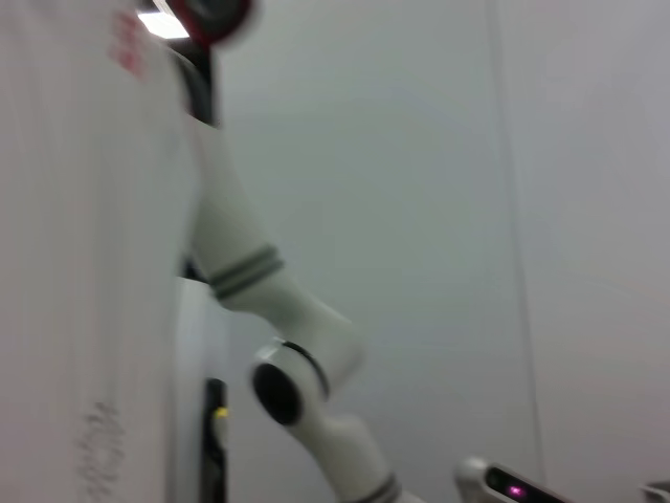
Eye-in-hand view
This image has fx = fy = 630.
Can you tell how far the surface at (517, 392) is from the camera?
roughly 790mm

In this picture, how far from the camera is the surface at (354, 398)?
roughly 801mm

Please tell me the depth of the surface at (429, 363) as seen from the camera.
roughly 804mm

